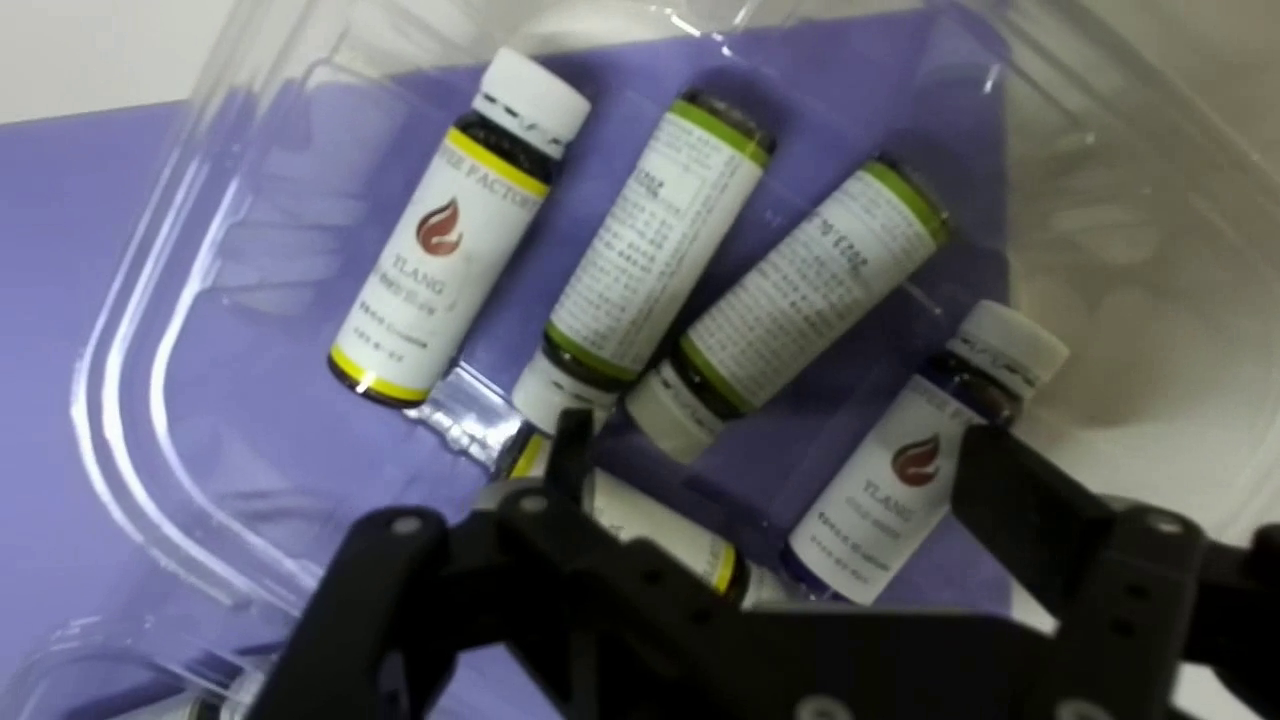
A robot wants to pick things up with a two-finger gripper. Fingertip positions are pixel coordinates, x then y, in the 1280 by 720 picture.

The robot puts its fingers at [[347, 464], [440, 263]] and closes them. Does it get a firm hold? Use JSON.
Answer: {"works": false, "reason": "finger_hits_object"}

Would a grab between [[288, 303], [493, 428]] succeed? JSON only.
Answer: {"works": true}

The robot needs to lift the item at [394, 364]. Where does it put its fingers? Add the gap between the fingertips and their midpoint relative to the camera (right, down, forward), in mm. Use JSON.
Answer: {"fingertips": [[345, 274], [493, 362]], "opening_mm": 39, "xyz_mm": [-52, -10, 172]}

